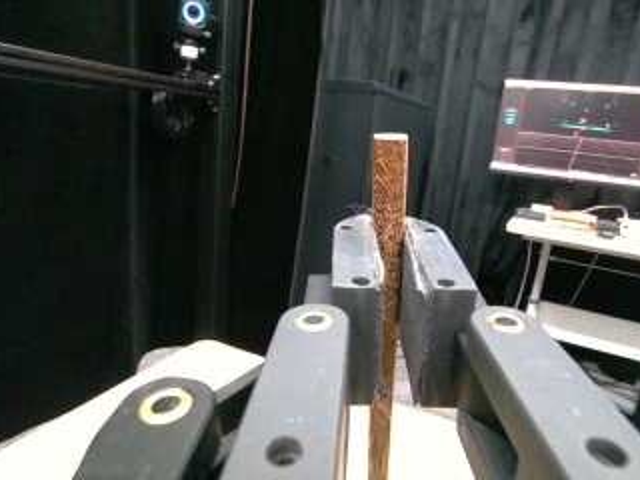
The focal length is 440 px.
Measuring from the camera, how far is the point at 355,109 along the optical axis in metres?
1.515

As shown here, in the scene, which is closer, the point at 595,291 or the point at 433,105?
the point at 595,291

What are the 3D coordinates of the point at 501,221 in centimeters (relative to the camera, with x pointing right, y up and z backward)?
(84.0, 8.8, -195.9)

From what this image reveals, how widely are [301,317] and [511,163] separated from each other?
71.38 inches

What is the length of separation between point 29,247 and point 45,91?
37.9 cm

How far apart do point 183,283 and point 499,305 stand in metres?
1.421

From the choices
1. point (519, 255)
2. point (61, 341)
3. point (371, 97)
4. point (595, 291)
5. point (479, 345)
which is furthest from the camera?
point (519, 255)

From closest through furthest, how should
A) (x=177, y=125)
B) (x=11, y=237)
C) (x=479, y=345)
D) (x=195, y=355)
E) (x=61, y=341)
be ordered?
(x=479, y=345), (x=195, y=355), (x=11, y=237), (x=61, y=341), (x=177, y=125)

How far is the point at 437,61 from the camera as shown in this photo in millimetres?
1998

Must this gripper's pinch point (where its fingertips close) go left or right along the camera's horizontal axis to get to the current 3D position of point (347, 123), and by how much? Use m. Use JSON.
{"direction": "right", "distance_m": 0.082}

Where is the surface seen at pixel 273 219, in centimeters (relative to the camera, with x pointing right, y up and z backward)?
(-15.9, 7.2, -151.2)

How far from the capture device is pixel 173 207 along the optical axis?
1.453 meters

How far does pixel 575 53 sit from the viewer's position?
1.728 meters

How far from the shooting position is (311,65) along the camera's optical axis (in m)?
1.348

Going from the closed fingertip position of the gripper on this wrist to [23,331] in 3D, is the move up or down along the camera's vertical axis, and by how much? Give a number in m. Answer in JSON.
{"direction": "down", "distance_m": 0.223}

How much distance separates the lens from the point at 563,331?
1678 mm

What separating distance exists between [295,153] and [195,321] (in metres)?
0.724

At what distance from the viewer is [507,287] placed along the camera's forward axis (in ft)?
6.527

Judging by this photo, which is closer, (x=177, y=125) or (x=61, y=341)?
(x=61, y=341)

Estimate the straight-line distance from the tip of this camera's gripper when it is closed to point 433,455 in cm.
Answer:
46.7

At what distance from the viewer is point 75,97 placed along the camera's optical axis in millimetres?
1120

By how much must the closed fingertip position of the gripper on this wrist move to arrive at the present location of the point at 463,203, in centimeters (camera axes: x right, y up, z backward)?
(66.7, 18.5, -191.8)

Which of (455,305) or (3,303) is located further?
(3,303)

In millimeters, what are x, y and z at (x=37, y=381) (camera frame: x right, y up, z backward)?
(-755, -378, -1203)

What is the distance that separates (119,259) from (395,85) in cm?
148.5

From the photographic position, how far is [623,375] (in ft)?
6.089

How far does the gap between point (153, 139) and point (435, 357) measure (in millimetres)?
1400
